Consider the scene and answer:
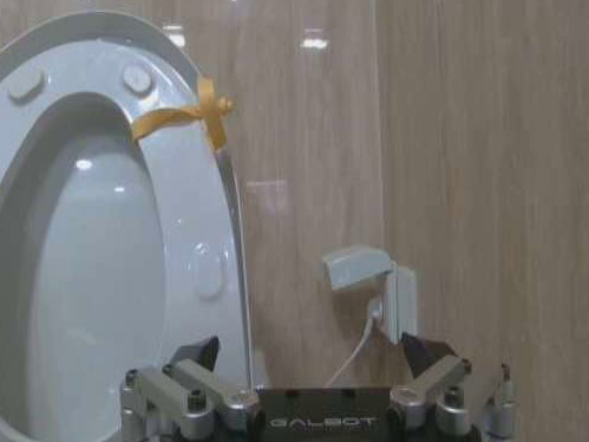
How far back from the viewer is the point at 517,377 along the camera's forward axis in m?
0.392

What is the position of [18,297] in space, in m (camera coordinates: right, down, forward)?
(-0.326, 0.067, 0.445)

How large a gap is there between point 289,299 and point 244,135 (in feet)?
0.830

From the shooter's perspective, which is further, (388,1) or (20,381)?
(388,1)

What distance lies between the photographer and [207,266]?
15.94 inches

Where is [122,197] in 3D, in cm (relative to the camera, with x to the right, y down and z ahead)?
(-21.8, -2.2, 48.1)

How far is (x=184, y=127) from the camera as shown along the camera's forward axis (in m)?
0.448

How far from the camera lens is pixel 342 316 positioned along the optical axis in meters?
0.724

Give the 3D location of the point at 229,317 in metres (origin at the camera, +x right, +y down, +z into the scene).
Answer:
(-0.065, 0.072, 0.378)

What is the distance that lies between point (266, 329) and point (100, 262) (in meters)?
0.333

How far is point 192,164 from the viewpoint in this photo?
44.0 centimetres

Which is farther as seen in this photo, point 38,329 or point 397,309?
point 397,309

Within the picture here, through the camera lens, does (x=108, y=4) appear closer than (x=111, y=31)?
No

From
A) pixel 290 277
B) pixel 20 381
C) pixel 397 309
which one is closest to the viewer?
pixel 20 381

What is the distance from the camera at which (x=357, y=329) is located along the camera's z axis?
72.3 cm

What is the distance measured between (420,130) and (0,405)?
24.32 inches

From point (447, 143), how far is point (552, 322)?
24.3 cm

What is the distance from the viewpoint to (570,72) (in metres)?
0.327

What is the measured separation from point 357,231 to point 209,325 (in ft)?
1.362

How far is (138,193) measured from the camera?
0.482 meters

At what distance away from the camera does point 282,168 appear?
74.3 cm

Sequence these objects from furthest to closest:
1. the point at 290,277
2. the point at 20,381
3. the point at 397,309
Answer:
the point at 290,277 > the point at 397,309 > the point at 20,381

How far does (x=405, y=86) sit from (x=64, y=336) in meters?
0.593
